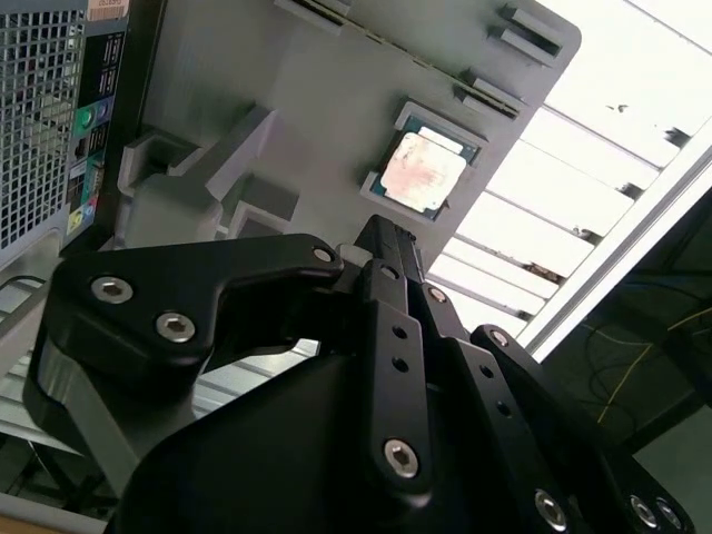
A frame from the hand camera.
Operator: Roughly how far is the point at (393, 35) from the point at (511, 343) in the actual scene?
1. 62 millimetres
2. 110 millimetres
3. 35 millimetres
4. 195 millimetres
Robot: 4. 195 millimetres
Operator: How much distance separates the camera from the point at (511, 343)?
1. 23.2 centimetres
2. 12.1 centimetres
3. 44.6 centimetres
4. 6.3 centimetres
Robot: 2. 12.1 centimetres
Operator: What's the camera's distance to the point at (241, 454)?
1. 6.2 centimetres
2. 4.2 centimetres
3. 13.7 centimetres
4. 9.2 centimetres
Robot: 1. 6.2 centimetres
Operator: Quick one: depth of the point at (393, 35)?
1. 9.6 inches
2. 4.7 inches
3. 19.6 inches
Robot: 1. 9.6 inches
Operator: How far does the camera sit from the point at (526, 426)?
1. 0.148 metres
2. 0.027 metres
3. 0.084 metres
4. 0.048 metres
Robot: 3. 0.084 metres
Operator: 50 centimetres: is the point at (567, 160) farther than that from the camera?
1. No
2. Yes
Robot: 1. No
